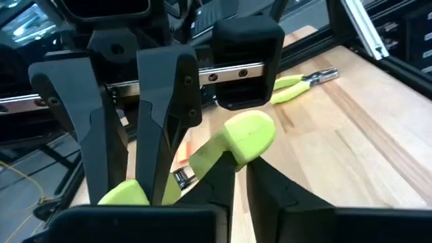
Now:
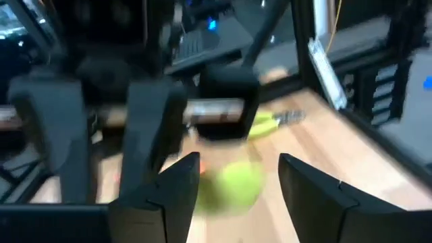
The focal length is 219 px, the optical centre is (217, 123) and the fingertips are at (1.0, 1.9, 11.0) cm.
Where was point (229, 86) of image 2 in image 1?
[244, 38]
